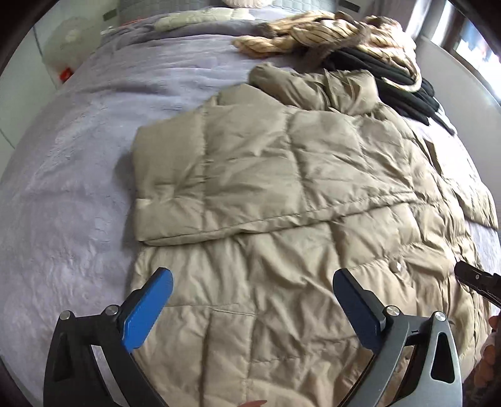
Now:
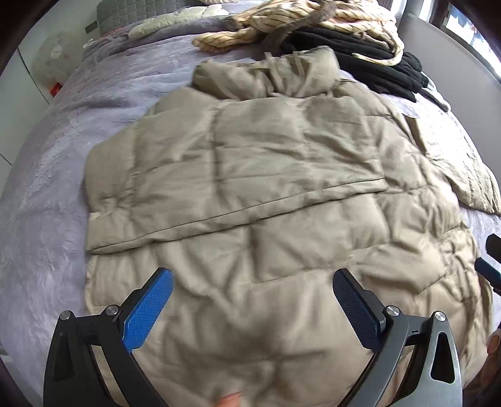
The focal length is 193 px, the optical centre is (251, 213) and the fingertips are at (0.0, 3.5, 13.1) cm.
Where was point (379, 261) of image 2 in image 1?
[417, 255]
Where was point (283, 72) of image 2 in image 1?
[337, 90]
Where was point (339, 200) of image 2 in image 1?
[389, 206]
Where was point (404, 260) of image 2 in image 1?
[433, 255]
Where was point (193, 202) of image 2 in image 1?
[286, 196]
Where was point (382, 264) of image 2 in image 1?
[419, 257]
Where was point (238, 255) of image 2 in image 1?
[326, 247]
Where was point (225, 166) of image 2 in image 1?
[311, 167]
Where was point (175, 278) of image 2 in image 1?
[268, 269]
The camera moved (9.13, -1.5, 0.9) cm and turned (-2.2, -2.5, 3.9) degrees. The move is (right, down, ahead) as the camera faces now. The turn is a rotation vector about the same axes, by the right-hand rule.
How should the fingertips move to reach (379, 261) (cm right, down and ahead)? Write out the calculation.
Same point in image 1: (417, 255)
Lens distortion: too large to triangulate
Depth ≈ 14.9 cm
Right of the camera ≈ 12.1 cm
Down from the camera ≈ 4.6 cm
Offset = (right, down, depth) - fingertips = (12.1, 4.6, 14.9) - (0.0, 3.5, 13.1) = (12.1, 1.1, 1.8) cm
Between the fingers? no
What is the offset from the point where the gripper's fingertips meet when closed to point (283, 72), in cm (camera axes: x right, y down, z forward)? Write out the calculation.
Same point in image 1: (337, 90)
Lens distortion: too large to triangulate
Depth ≈ 22.3 cm
Right of the camera ≈ 4.7 cm
Down from the camera ≈ -20.5 cm
Offset = (right, down, depth) - fingertips = (4.7, -20.5, 22.3) - (0.0, 3.5, 13.1) = (4.7, -24.0, 9.2) cm
Between the fingers? no
